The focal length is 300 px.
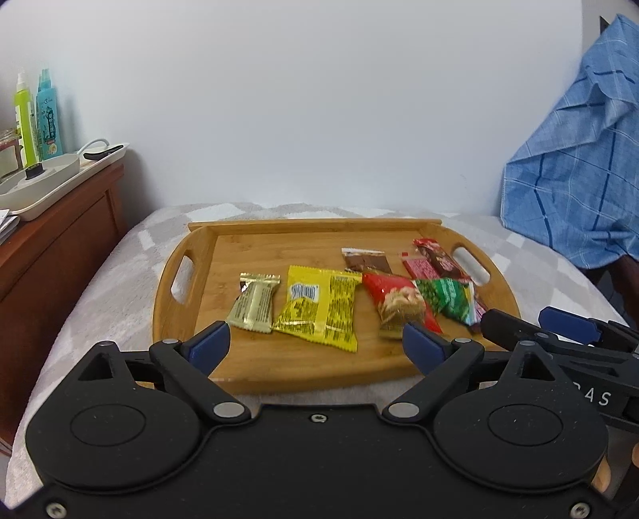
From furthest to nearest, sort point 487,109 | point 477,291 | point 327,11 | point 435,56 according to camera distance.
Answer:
point 487,109
point 435,56
point 327,11
point 477,291

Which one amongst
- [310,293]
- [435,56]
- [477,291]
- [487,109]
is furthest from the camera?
[487,109]

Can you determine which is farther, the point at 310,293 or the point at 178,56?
the point at 178,56

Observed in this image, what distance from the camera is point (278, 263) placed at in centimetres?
35.2

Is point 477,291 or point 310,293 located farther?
point 477,291

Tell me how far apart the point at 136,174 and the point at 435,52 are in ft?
2.09

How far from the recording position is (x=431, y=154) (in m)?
0.55

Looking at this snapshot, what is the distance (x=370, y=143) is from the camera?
536mm

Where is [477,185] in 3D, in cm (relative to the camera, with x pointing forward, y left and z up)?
(59.8, -36.1, 15.3)

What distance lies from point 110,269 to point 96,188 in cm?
13.2

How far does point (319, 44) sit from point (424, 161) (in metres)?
0.31

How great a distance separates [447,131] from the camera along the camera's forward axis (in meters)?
0.53

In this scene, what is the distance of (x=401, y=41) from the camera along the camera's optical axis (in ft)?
1.40

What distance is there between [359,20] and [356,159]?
27.3 centimetres

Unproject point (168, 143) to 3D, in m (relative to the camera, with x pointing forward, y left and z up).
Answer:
(0.495, 0.287, 0.208)

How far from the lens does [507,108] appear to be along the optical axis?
499mm

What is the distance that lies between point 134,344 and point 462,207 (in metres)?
0.67

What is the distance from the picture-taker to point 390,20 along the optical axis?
15.90 inches

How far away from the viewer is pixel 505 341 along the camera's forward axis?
0.465 ft

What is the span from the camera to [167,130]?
1.576 ft

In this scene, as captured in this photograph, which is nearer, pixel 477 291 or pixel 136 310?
pixel 136 310

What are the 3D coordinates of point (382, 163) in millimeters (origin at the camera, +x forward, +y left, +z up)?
(559, -126, 174)

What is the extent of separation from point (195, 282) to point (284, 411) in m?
0.27
